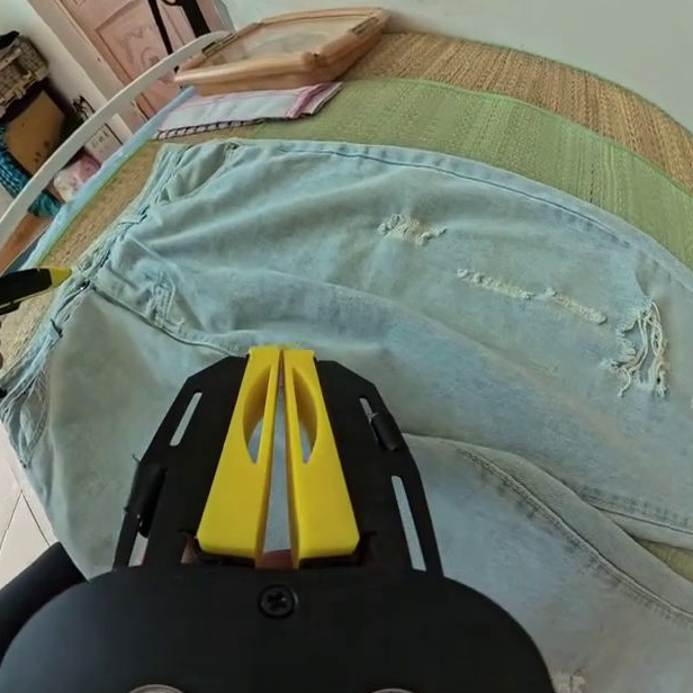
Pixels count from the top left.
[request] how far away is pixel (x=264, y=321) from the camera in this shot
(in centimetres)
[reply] roughly 25.9 cm
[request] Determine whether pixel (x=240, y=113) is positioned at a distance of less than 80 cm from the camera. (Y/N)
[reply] Y
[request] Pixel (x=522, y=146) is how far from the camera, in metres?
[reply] roughly 0.320 m
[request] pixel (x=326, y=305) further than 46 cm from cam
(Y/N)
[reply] N
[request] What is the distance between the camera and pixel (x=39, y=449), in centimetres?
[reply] roughly 22.3 cm
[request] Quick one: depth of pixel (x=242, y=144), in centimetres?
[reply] roughly 36.2 cm
